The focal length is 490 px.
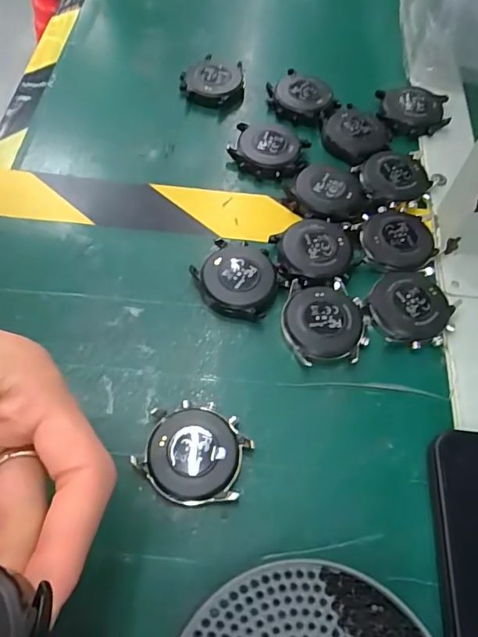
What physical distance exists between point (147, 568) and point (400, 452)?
0.132 metres

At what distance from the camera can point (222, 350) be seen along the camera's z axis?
269 mm

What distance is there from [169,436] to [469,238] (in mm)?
207

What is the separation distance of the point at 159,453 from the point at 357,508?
3.84 inches

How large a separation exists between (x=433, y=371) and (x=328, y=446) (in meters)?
0.074

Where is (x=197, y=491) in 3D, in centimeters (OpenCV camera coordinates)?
(-1.9, 7.9, 22.4)

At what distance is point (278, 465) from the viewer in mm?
244

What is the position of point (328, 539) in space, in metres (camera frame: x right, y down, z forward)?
(0.041, 0.102, 0.226)

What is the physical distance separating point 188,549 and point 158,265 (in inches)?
6.33

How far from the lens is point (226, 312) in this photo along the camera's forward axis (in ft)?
0.911

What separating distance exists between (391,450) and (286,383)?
6.2cm

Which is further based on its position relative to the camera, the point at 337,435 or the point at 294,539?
the point at 337,435

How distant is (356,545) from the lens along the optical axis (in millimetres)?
225

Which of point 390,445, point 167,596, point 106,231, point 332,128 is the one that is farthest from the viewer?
point 332,128

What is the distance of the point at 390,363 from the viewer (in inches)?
10.71

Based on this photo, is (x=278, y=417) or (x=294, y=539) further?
(x=278, y=417)

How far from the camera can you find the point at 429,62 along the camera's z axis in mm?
378

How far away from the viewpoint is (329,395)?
0.261m

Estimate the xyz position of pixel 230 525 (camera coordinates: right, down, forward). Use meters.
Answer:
(-0.004, 0.096, 0.227)

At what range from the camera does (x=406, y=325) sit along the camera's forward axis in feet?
0.888

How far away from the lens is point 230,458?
0.762 ft

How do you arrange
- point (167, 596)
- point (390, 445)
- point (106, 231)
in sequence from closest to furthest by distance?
point (167, 596) → point (390, 445) → point (106, 231)

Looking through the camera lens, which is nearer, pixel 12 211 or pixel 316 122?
pixel 12 211
